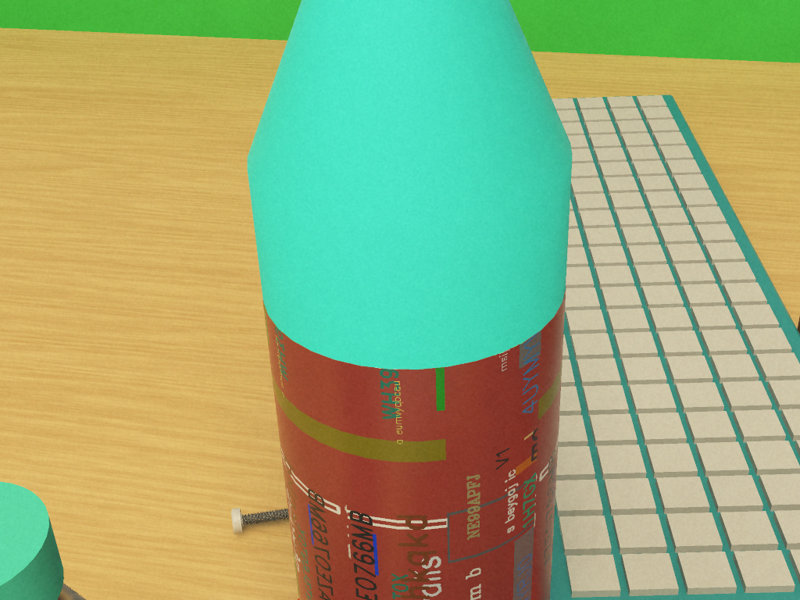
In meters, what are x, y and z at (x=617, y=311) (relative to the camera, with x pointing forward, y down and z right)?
(0.508, 0.005, 0.099)

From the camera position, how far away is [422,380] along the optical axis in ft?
0.827

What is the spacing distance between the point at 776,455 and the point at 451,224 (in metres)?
0.242

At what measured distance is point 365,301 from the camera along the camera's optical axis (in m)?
0.243

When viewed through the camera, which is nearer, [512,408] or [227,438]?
[512,408]

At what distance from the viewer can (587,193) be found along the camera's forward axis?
608mm

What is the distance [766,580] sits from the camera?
14.53 inches

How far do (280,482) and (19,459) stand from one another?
0.367ft

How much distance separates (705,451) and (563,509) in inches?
2.54

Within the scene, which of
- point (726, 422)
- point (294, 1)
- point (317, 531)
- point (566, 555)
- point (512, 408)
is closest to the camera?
point (512, 408)

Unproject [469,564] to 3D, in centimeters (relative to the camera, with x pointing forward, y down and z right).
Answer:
(28.6, 6.8, 1.8)

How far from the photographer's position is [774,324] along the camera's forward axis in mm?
495

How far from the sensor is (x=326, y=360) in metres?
0.256

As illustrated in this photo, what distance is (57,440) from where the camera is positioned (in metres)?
0.475

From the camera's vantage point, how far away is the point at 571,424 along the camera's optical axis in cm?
44.1

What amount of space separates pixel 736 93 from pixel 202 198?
370 millimetres

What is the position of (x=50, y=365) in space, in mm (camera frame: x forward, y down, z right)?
(522, 30, -163)

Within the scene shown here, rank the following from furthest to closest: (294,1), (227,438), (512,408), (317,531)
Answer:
(294,1), (227,438), (317,531), (512,408)

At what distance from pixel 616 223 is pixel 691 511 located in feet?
0.709

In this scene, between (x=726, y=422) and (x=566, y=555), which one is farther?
(x=726, y=422)

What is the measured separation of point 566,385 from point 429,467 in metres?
0.209

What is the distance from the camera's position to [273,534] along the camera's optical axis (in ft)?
1.388
